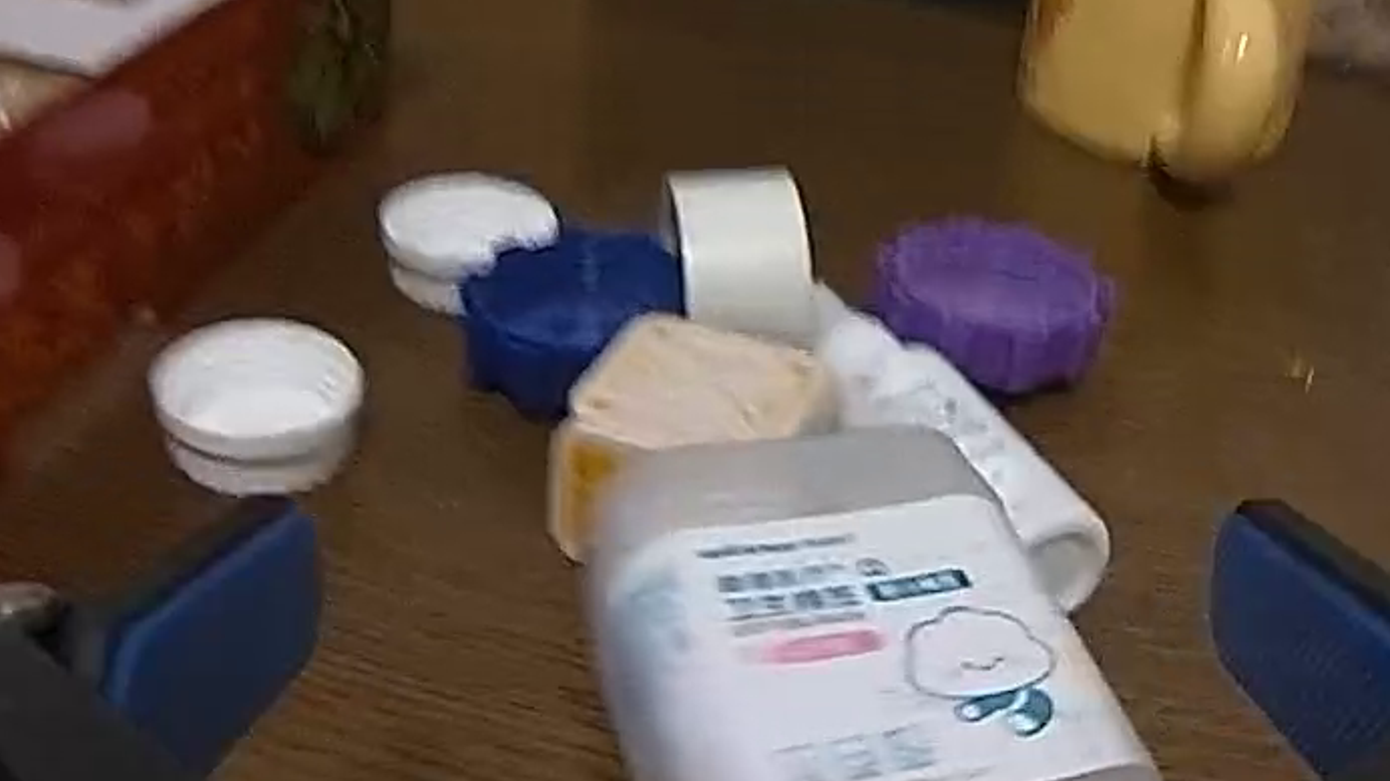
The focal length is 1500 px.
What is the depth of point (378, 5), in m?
0.405
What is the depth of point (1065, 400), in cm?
33.2
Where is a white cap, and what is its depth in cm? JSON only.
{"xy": [438, 223], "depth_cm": 34.8}
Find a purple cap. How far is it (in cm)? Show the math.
Position in the image: (995, 296)
Endpoints: (884, 247), (1094, 352)
Span in pixels = √((1094 - 884)² + (352 - 247)²) = 235 px
Real span ≈ 5.3 cm
Depth = focal length · real span / span in pixels = 1500 · 5.3 / 235 = 33.8 cm
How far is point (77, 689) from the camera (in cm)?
7.7
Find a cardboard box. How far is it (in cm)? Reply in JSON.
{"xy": [125, 97], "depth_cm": 28.4}
